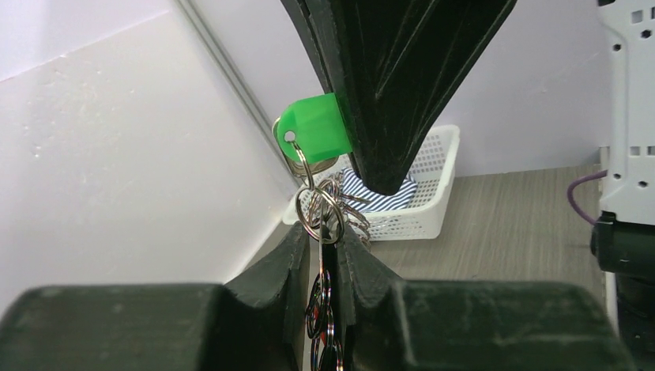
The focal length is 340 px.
Pixel x=117, y=189 vs pixel x=348, y=153: is the first one nearer the camera? Write 1 for yes and 0 for no. 0
How far away does pixel x=76, y=247 sit from the point where this was shot, in centimeters? 62.1 centimeters.
Estimate how far pixel x=76, y=247 lies from pixel x=383, y=227 in the physical scene. (Unit: centimeters) 56.7 centimeters.
